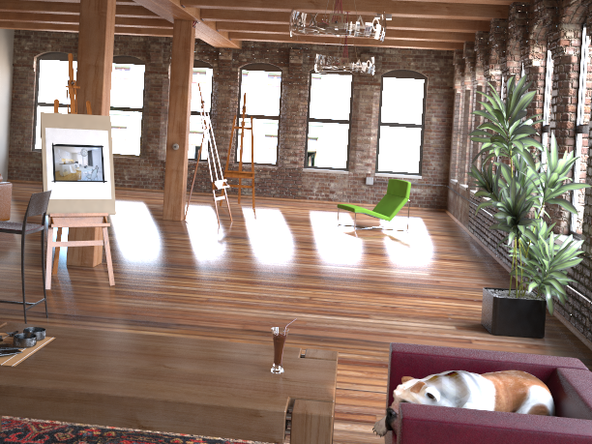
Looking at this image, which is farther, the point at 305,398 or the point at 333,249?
the point at 333,249

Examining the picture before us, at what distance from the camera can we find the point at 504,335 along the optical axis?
7.01 m

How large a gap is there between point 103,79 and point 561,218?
4.71m

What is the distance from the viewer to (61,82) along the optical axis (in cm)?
1813

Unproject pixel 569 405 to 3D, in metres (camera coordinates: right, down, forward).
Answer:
(1.08, 0.72, 3.52)

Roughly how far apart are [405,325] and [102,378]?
4119mm

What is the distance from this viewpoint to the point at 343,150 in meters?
17.8

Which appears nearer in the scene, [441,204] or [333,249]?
[333,249]

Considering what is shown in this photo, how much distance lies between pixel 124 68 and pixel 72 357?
15118mm

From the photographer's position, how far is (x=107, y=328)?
6.39 metres

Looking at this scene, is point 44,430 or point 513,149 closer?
point 44,430

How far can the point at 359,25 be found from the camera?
6.69 m

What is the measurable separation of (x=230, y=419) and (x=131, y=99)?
15.6 meters

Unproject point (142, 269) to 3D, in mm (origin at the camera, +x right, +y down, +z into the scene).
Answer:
(-1586, 487, 8885)

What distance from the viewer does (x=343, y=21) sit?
665 cm

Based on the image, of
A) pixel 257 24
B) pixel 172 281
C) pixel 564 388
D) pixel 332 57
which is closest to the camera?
pixel 564 388

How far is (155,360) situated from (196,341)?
372mm

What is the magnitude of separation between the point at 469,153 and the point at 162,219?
5.79 meters

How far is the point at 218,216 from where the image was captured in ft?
42.4

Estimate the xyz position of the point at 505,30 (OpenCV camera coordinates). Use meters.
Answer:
(2.73, -2.49, 11.10)

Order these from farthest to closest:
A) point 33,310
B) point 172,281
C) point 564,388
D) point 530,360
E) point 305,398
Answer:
point 172,281 → point 33,310 → point 530,360 → point 564,388 → point 305,398

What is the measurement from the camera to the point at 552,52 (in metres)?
8.57

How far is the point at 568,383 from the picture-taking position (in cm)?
365
